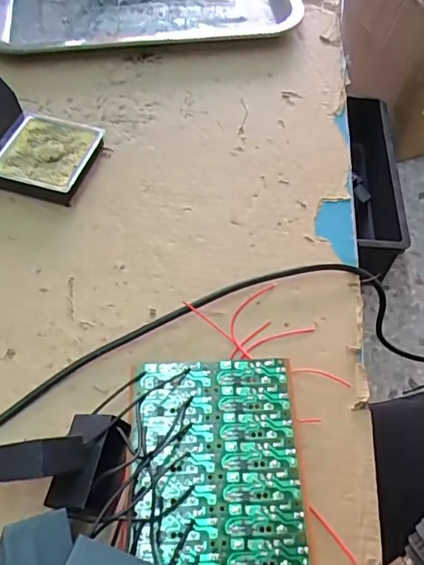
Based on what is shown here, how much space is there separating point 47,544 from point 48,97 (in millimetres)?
361

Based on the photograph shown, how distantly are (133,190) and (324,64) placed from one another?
229mm

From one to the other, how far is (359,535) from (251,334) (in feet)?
0.420

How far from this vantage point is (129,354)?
0.322 metres

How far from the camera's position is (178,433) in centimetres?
28.5

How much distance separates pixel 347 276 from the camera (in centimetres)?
35.0

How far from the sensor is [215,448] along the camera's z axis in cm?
28.0

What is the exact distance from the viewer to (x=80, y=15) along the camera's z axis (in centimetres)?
50.6

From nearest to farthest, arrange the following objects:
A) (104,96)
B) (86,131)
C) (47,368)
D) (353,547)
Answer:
(353,547) → (47,368) → (86,131) → (104,96)

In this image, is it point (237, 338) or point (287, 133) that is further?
point (287, 133)

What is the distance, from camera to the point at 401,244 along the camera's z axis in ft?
3.572

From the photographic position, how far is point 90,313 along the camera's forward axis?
0.337 m

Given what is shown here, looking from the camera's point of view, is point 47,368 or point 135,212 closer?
point 47,368

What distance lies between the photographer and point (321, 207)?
0.384 m

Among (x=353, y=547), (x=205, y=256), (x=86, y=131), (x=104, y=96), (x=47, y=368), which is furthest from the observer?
(x=104, y=96)

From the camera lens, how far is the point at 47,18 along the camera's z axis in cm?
51.1

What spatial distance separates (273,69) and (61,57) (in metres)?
0.196

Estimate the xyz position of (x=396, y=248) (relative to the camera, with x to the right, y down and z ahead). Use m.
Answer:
(0.400, -0.073, 1.089)

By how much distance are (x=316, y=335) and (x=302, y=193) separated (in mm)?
122

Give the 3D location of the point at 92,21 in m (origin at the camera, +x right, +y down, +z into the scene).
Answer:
(-0.118, -0.257, 0.500)

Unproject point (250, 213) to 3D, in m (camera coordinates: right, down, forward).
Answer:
(0.029, -0.052, 0.381)

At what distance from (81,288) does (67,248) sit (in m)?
0.035

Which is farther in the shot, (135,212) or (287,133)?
(287,133)
